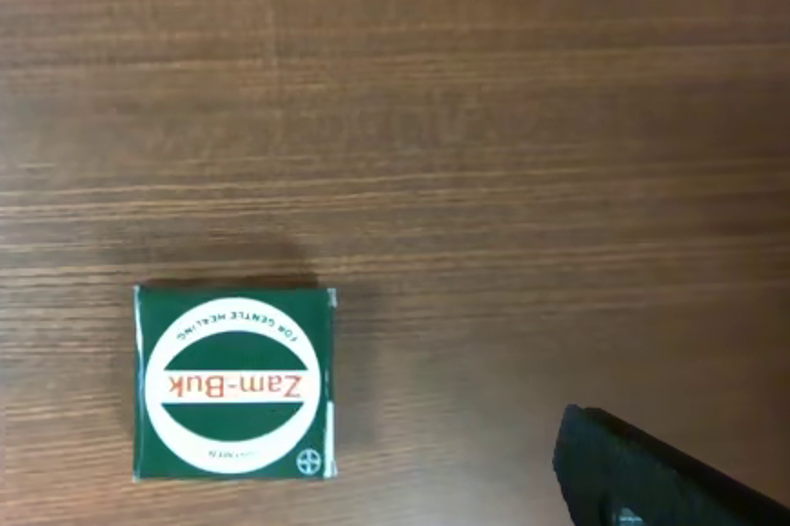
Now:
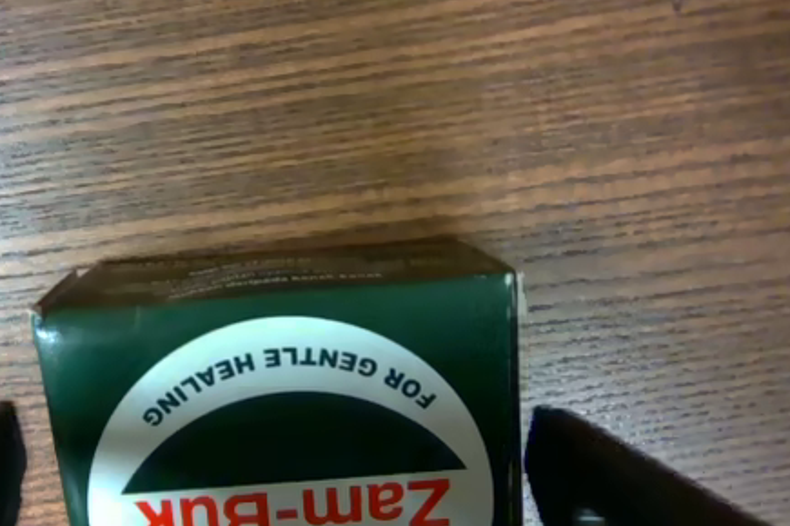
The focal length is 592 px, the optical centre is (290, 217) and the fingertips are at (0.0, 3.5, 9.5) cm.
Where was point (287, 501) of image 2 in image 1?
[233, 380]
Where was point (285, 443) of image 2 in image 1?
[234, 353]
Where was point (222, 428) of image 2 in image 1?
[208, 344]
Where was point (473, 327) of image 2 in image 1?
[314, 309]
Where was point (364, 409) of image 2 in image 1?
[268, 340]
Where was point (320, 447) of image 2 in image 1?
[248, 356]
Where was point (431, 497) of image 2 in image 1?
[293, 383]
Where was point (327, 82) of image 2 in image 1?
[264, 208]
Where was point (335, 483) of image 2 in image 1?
[253, 373]
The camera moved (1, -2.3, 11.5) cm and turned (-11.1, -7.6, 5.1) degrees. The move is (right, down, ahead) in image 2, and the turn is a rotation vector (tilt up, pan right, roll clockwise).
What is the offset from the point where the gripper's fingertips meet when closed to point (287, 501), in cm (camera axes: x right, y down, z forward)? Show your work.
In image 1: (233, 380)
Lens distortion: small
With the camera's turn undone = (233, 380) rotated by (11.1, 7.6, -5.1) degrees = (322, 262)
Shift in y = 262 − 501 = -239 px
Pixels from centre = 262 − 217 = 45 px
Depth = (focal length × move down − pixels from centre × move ahead) ÷ shift = (592 × (-2.3) − 45 × 11.5) ÷ (-239) = (-1361.6 − 517.5) ÷ (-239) = -1879.1 ÷ (-239) = 7.9 cm
Right of the camera = (x − centre x) × depth ÷ focal length = (287 − 290) × 7.9 ÷ 592 = 0.0 cm
Down from the camera = (y − centre y) × depth ÷ focal length = (501 − 217) × 7.9 ÷ 592 = 3.8 cm
Offset = (right, down, depth) − fingertips = (0.0, 3.8, 7.9) − (0.0, 3.5, 9.5) = (0.0, 0.3, -1.6) cm
Is that point where the fingertips would close? yes
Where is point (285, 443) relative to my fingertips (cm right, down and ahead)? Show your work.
In image 1: (234, 353)
Lens distortion: small
With the camera's turn undone = (234, 353) rotated by (11.1, 7.6, -5.1) degrees = (320, 237)
Shift in y = 237 − 443 = -206 px
Pixels from centre = 237 − 217 = 20 px
Depth = (focal length × move down − pixels from centre × move ahead) ÷ shift = (592 × (-2.3) − 20 × 11.5) ÷ (-206) = (-1361.6 − 230) ÷ (-206) = -1591.6 ÷ (-206) = 7.7 cm
Right of the camera = (x − centre x) × depth ÷ focal length = (285 − 290) × 7.7 ÷ 592 = -0.1 cm
Down from the camera = (y − centre y) × depth ÷ focal length = (443 − 217) × 7.7 ÷ 592 = 2.9 cm
Offset = (right, down, depth) − fingertips = (-0.1, 2.9, 7.7) − (0.0, 3.5, 9.5) = (-0.1, -0.6, -1.8) cm
Is that point where the fingertips would close? maybe
